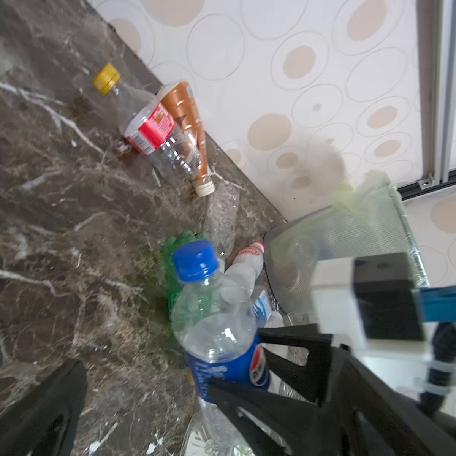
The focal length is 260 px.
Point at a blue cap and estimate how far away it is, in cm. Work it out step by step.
Pixel: (193, 258)
Endpoints: (175, 267), (215, 255)
Size in pixels = sqrt((215 - 175)^2 + (267 - 255)^2) = 42 px
Real size ≈ 2.9 cm
Depth = focal length * real size / size in pixels = 260 * 2.9 / 42 = 18.0 cm
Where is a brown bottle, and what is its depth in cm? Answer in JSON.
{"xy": [178, 102], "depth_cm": 37.7}
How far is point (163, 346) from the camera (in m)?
0.294
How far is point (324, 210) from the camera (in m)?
0.573
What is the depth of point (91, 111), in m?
0.304
